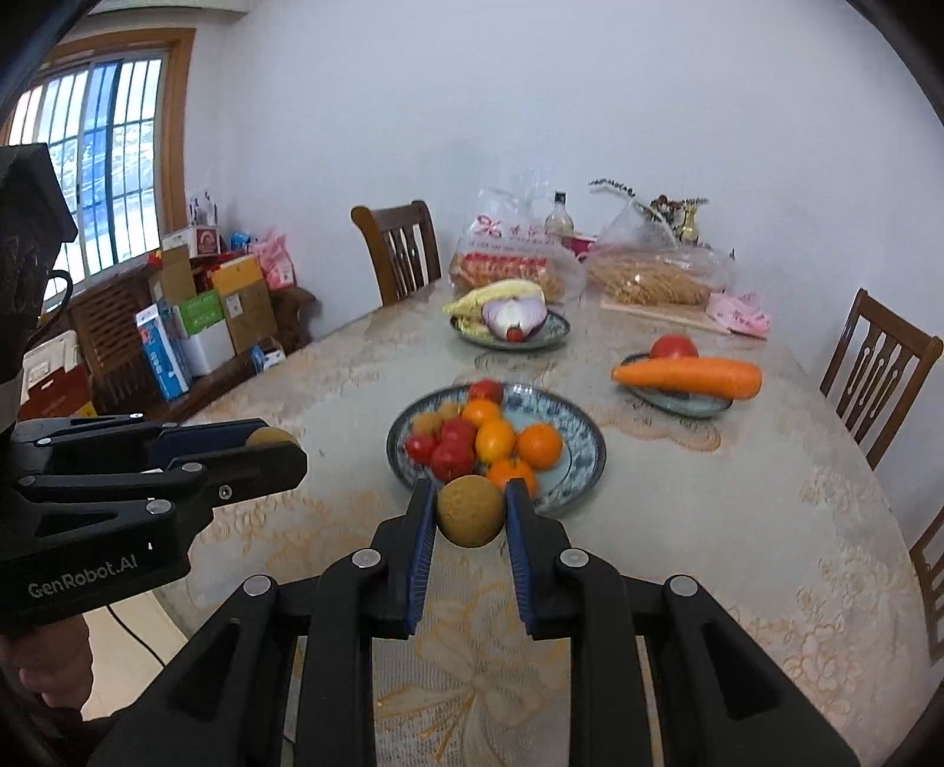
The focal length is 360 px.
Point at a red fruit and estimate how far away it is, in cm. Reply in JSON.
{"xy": [454, 459], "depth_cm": 24.9}
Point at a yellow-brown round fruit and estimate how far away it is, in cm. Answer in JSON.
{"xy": [470, 504], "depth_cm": 10.6}
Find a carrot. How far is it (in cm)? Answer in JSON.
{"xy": [729, 379], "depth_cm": 31.9}
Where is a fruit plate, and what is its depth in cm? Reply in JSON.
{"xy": [525, 406], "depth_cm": 34.6}
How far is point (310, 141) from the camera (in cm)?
124.8
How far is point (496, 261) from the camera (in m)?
0.672
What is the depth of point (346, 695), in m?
0.041
